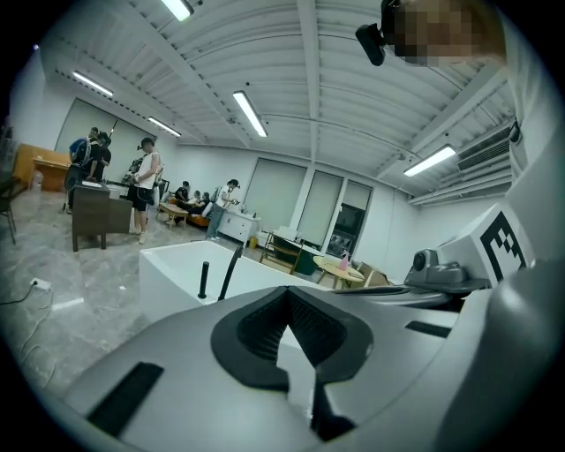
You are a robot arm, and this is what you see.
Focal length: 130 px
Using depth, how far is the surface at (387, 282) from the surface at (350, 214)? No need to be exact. ~1.9 meters
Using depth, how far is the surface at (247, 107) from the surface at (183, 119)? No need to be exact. ~2.7 meters
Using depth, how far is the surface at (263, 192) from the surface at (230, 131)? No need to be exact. ~1.9 meters
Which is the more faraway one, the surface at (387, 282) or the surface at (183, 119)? the surface at (183, 119)
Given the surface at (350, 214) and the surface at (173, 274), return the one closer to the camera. the surface at (173, 274)
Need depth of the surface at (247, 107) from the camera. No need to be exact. ~1.6 meters
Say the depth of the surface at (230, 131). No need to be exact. ~3.0 meters
